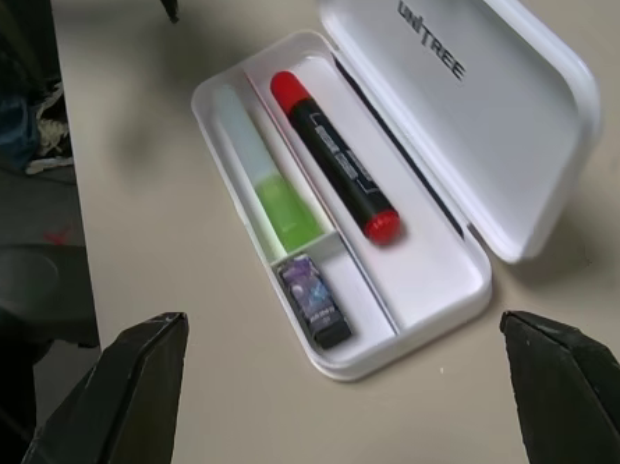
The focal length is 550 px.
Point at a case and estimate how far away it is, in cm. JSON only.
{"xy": [464, 105], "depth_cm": 22.0}
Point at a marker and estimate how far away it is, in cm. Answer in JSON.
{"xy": [368, 204], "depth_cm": 25.2}
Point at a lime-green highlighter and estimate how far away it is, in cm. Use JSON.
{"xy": [297, 227], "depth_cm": 25.4}
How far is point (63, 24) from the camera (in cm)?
40.5
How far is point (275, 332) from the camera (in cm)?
25.2
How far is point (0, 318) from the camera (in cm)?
44.8
